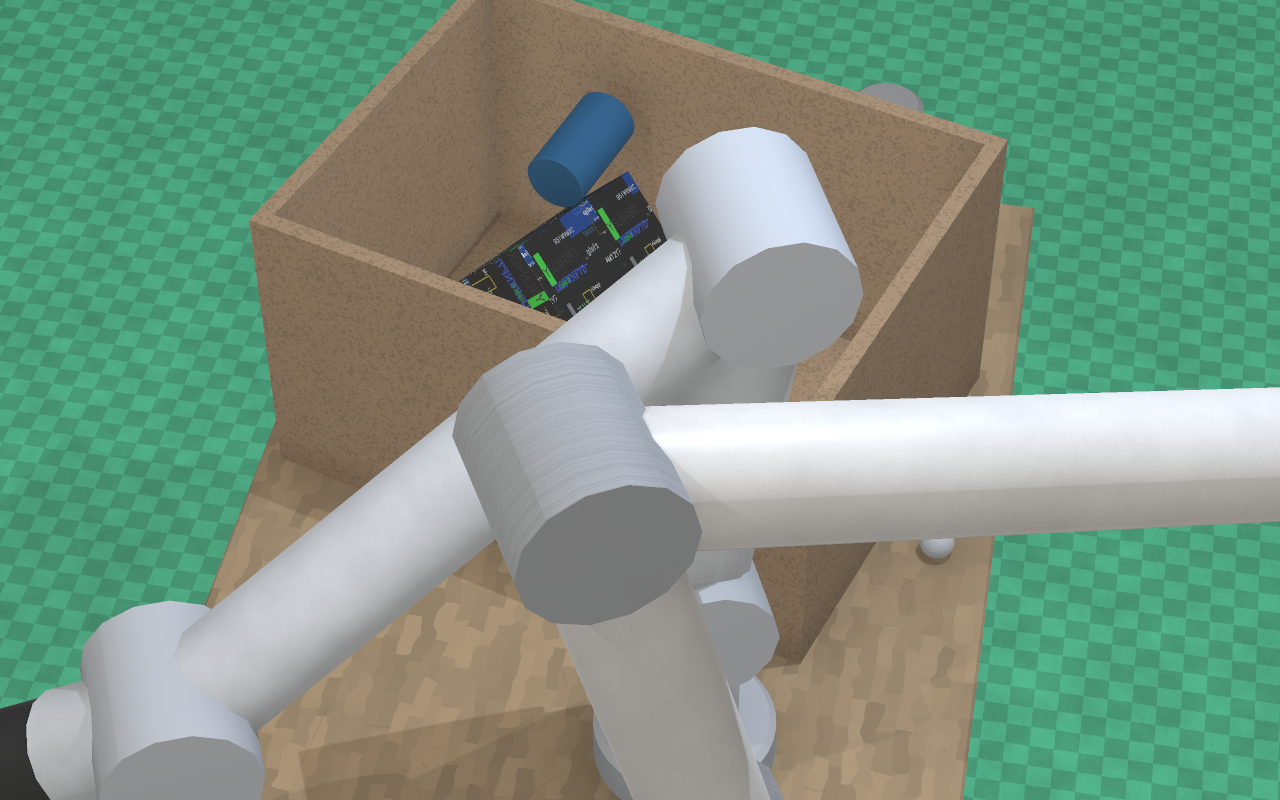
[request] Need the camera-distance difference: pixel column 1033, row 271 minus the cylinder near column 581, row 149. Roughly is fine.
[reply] by 1.2 m
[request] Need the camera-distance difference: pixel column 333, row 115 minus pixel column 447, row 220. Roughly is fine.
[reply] by 1.3 m
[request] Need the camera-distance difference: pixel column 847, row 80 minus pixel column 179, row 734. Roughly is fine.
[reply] by 2.0 m
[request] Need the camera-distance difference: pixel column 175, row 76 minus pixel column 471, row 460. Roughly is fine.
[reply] by 2.1 m
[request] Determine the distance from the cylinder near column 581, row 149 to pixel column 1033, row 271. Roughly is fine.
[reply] Close to 1.3 m.
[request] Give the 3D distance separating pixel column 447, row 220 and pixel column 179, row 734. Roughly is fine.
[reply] approx 0.7 m
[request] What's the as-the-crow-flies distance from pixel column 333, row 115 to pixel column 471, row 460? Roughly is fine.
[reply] That's roughly 2.1 m.
